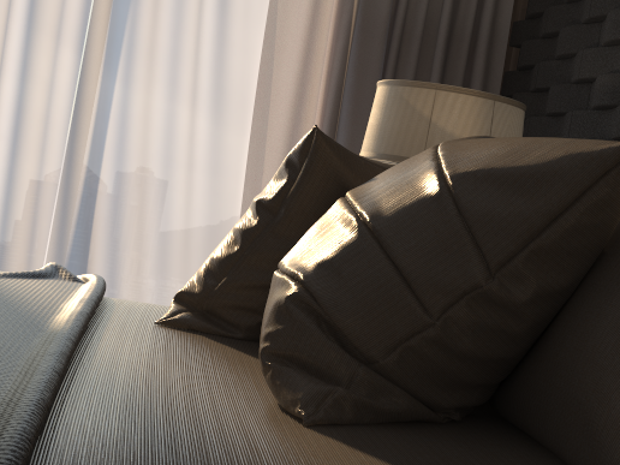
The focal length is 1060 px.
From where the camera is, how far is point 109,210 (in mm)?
3929

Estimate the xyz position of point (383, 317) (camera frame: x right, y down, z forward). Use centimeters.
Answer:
(9, 10, 130)

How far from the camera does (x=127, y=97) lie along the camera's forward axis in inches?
153

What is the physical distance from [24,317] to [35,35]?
242cm

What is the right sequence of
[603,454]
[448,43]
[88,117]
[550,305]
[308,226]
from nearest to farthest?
[603,454]
[550,305]
[308,226]
[88,117]
[448,43]

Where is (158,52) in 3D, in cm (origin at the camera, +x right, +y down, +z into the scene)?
(-57, -67, 391)

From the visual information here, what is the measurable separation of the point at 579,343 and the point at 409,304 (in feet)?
0.67

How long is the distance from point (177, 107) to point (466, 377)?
2.74 metres

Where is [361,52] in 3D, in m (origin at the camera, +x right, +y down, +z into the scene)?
(0.20, -0.70, 4.08)

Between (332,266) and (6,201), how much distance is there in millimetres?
2696

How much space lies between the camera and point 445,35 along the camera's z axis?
4.11m

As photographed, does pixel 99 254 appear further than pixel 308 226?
Yes

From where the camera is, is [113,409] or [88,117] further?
[88,117]

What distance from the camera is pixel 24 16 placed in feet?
12.4

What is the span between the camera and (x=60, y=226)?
3.86 metres

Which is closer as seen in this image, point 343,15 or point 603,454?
point 603,454

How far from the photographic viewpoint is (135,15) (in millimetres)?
3857

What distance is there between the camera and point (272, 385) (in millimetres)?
1302

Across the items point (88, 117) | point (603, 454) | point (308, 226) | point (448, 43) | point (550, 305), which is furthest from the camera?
point (448, 43)

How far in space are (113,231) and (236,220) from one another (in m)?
0.46

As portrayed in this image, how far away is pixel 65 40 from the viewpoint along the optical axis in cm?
384

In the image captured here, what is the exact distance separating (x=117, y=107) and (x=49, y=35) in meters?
0.36

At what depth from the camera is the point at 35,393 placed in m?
1.02
